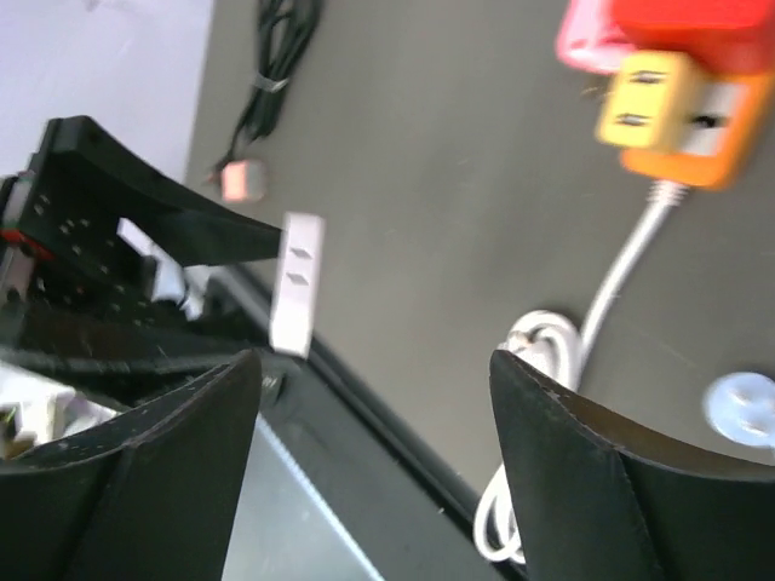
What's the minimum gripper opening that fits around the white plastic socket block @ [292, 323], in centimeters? 1.9 centimeters
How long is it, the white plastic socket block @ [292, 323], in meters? 0.064 meters
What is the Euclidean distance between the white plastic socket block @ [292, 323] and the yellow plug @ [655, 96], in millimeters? 186 millimeters
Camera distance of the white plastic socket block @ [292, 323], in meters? 0.205 meters
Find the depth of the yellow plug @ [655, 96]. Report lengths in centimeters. 20.4 centimeters
